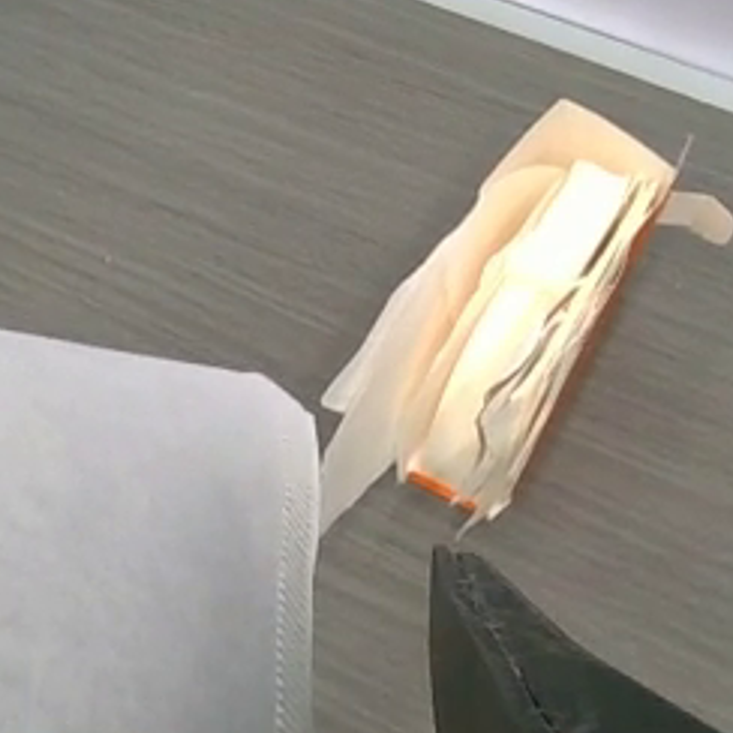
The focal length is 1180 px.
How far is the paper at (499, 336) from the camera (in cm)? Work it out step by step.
Actual size ≈ 17.4 cm
Edge pixels: (391, 467), (653, 153)
Apparent size = √((653 − 391)² + (467 − 153)²) = 409 px
Distance = focal length × actual size ÷ apparent size = 1180 × 17.4 ÷ 409 = 50.2 cm
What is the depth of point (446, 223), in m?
0.61
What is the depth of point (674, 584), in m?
0.52
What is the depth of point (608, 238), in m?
0.47
